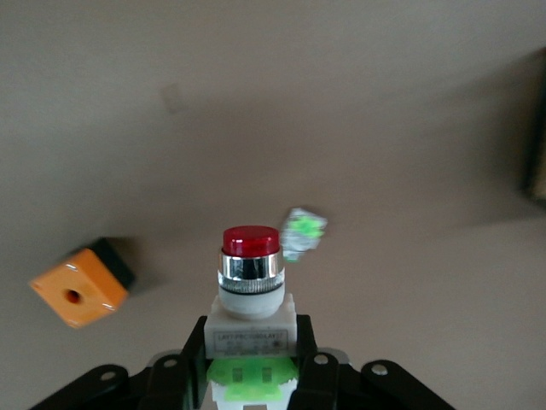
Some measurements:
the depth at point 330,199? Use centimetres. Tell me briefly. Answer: Depth: 39.4 centimetres.
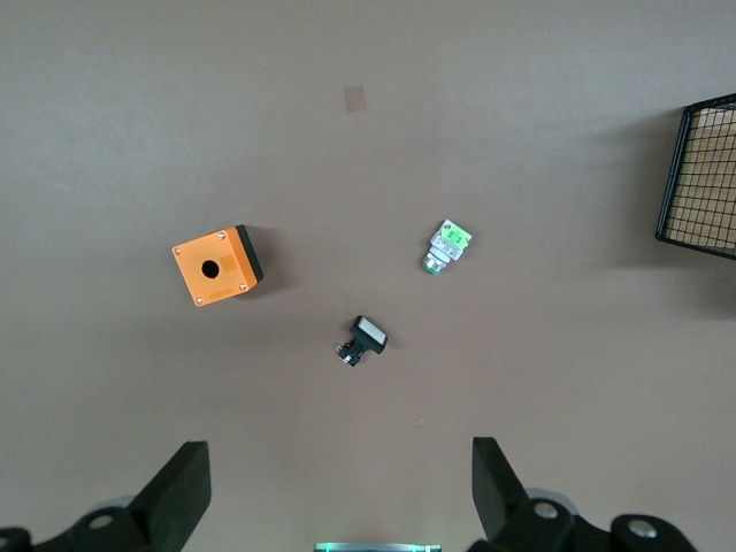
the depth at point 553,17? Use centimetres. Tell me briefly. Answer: Depth: 49.5 centimetres.
